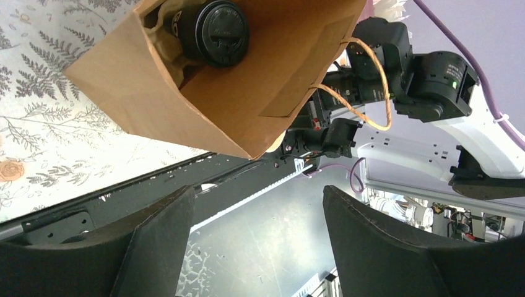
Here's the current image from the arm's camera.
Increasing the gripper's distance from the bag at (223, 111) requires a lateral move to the right.
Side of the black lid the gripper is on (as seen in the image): right
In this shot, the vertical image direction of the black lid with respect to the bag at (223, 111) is up.
